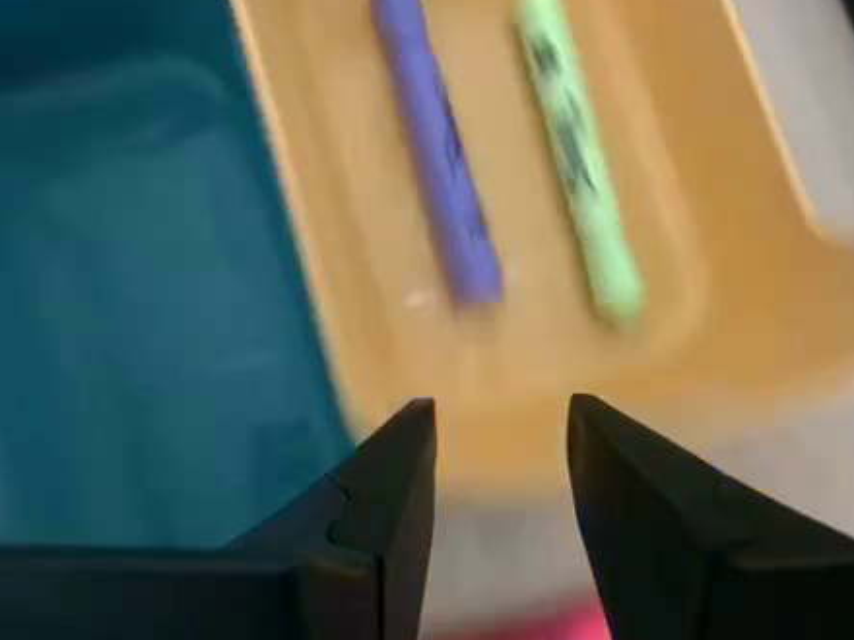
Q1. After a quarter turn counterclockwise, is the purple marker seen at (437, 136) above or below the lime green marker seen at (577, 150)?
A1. below

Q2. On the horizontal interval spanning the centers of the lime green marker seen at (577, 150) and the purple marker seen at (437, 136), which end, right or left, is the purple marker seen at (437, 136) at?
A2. left

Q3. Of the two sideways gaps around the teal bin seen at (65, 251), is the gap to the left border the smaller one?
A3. yes

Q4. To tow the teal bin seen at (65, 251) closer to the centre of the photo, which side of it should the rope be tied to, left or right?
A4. right

